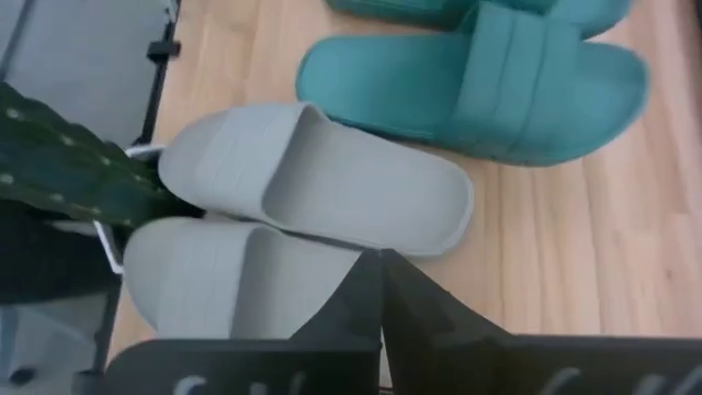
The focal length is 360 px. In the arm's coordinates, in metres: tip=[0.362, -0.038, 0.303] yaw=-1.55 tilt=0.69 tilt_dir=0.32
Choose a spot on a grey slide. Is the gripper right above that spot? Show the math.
Grey slide: at (267, 164)
Spot straight below the gripper: (421, 295)
Offset right in the picture ≈ -0.091 m
Offset up in the picture ≈ 0.080 m
Picture right, in the arm's axes = (cos(yaw), sin(yaw)) = (cos(-1.55), sin(-1.55)) = (0.021, -1.000)
Picture up, in the arm's axes = (-sin(yaw), cos(yaw)) = (1.000, 0.021)
Move = offset right × picture right + offset up × picture up = -0.091 × (0.021, -1.000) + 0.080 × (1.000, 0.021) = (0.078, 0.093) m
Goal = tip + move = (0.362, -0.038) + (0.078, 0.093) = (0.440, 0.055) m
Length of the move = √(0.078² + 0.093²) = 0.121 m
Lined up (within 0.02 m)? 0.121 ≥ 0.02, so no
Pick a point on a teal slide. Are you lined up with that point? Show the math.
Teal slide: at (502, 92)
Spot straight below the gripper: (421, 295)
Offset right in the picture ≈ 0.068 m
Offset up in the picture ≈ 0.121 m
Picture right, in the arm's axes = (cos(yaw), sin(yaw)) = (cos(-1.55), sin(-1.55)) = (0.021, -1.000)
Picture up, in the arm's axes = (-sin(yaw), cos(yaw)) = (1.000, 0.021)
Move = offset right × picture right + offset up × picture up = 0.068 × (0.021, -1.000) + 0.121 × (1.000, 0.021) = (0.122, -0.065) m
Goal = tip + move = (0.362, -0.038) + (0.122, -0.065) = (0.484, -0.103) m
Length of the move = √(0.122² + (-0.065)²) = 0.138 m
Lined up (within 0.02 m)? 0.138 ≥ 0.02, so no
